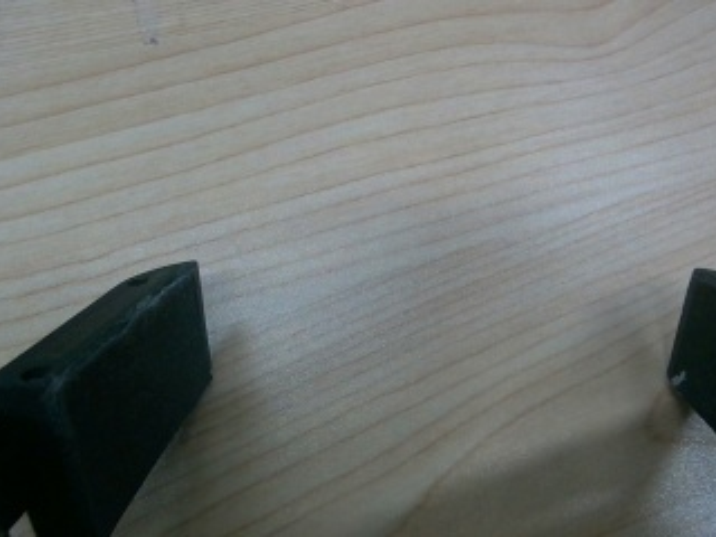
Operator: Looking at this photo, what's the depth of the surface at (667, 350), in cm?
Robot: 10.3
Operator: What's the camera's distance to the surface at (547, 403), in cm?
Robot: 10.1
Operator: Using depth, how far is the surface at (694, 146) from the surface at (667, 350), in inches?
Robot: 2.2
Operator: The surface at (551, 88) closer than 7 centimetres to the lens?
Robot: no
